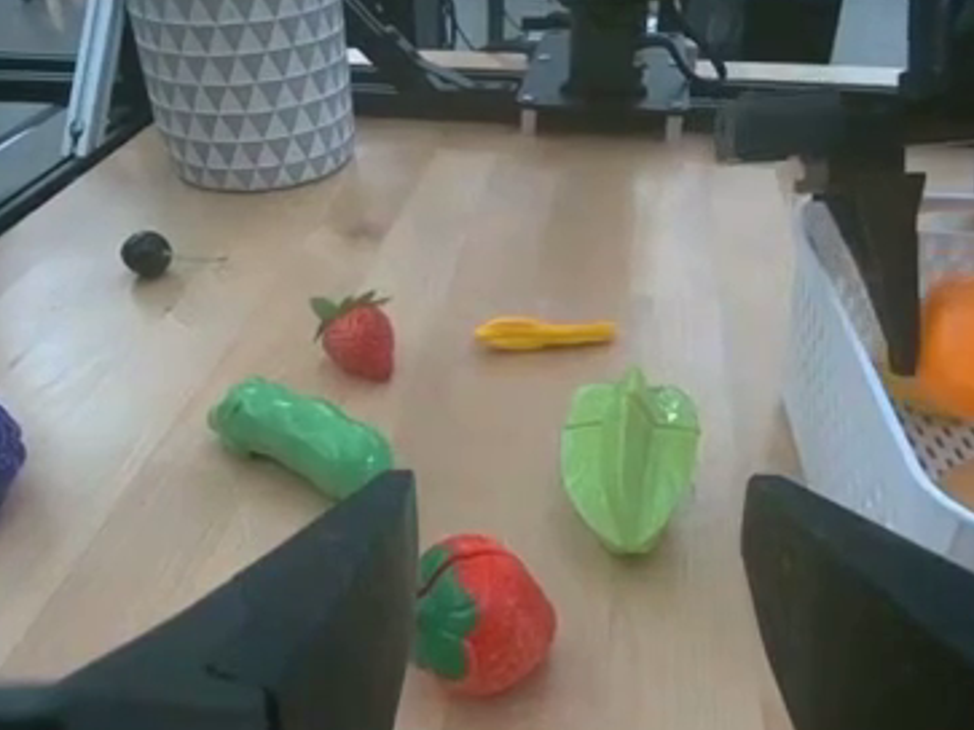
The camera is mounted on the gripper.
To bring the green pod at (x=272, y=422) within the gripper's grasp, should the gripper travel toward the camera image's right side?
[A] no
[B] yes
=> [A] no
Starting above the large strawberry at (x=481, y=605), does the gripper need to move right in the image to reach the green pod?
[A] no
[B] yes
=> [A] no
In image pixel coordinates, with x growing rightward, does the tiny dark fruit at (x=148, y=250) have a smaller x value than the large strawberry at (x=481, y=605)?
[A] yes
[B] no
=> [A] yes
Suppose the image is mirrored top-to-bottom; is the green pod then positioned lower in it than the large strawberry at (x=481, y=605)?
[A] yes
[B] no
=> [A] yes
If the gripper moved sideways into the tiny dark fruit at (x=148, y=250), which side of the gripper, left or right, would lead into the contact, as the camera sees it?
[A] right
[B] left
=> [B] left
